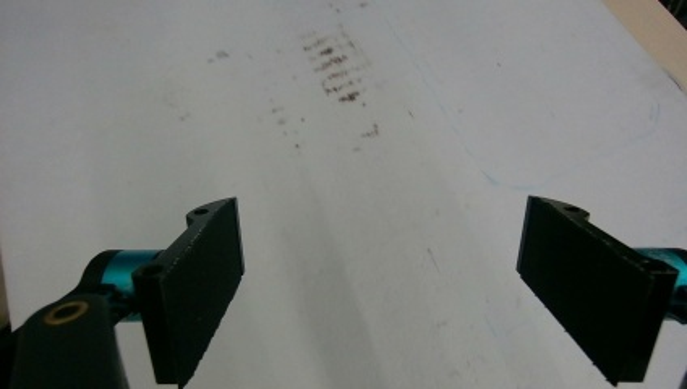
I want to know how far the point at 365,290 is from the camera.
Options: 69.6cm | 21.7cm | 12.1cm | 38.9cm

21.7cm

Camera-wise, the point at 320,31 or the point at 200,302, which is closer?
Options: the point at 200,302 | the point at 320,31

the point at 200,302

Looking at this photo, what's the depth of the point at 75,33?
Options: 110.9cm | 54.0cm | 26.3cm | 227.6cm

26.3cm

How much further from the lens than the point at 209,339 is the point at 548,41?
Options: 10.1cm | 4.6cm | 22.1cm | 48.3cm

22.1cm

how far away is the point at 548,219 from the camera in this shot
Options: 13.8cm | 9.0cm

9.0cm

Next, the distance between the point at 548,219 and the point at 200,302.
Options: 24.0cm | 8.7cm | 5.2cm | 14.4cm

8.7cm

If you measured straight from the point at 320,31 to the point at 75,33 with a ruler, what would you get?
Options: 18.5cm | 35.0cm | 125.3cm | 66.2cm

18.5cm

